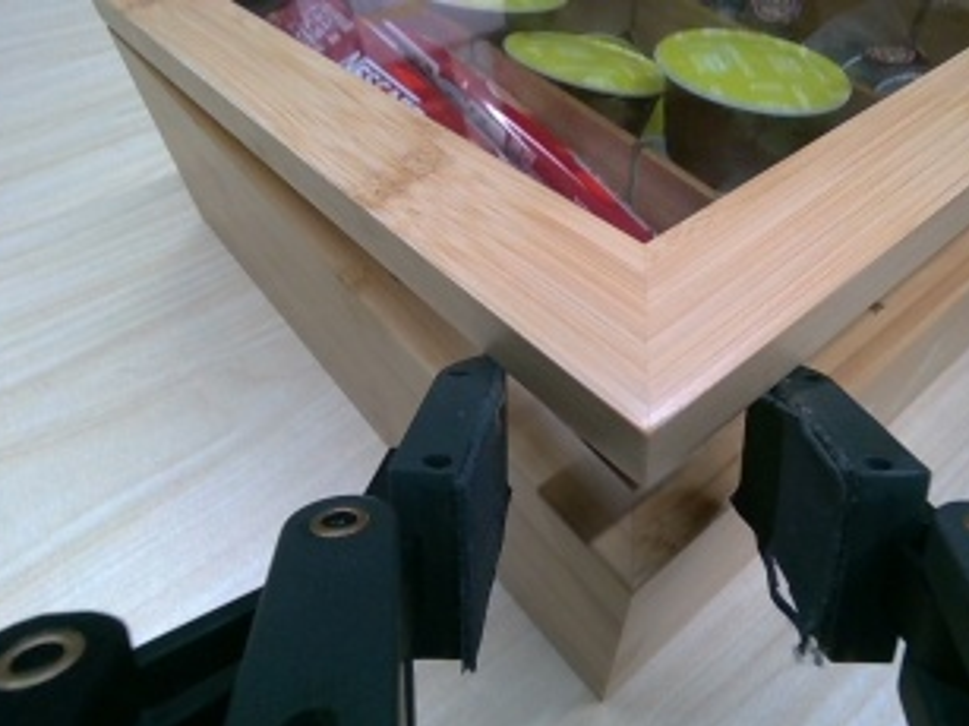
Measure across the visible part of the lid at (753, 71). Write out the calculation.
Real size: about 5.3 cm
Edges: (659, 48), (848, 95)
Apparent size = sqrt((848 - 659)^2 + (95 - 48)^2) = 195 px
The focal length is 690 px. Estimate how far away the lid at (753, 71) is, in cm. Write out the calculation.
Depth = focal length * real size / apparent size = 690 * 5.3 / 195 = 18.8 cm
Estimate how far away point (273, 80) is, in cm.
14.6
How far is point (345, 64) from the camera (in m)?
0.182
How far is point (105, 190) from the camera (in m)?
0.273
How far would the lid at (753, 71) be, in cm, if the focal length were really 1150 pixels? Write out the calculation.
Depth = focal length * real size / apparent size = 1150 * 5.3 / 195 = 31.3 cm
